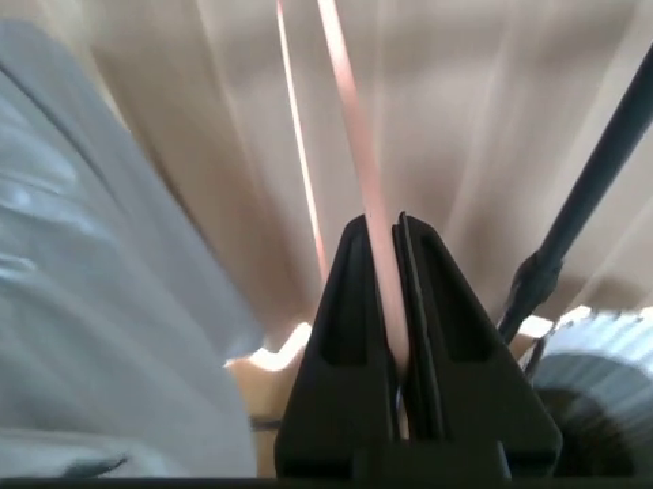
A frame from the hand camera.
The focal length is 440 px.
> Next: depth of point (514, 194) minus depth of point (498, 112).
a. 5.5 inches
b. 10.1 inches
a
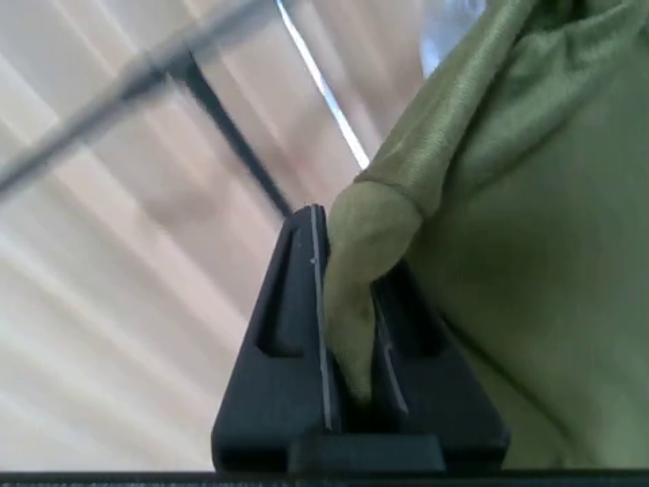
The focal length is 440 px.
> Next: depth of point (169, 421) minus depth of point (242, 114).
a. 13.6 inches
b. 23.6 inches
a
